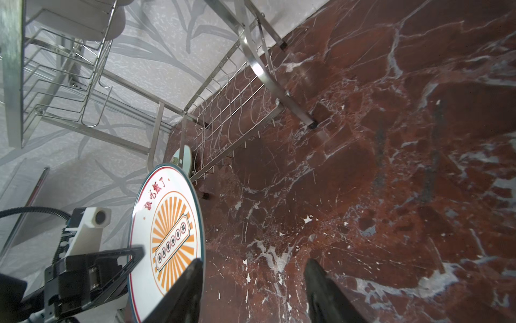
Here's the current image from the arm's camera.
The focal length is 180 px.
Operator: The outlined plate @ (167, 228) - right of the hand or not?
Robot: nope
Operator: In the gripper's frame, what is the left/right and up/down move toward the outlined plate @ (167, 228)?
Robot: It's 11.0 centimeters left and 9.6 centimeters down in the gripper's frame.
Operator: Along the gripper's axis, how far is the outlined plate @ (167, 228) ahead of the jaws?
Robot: That'd be 12.1 centimeters.
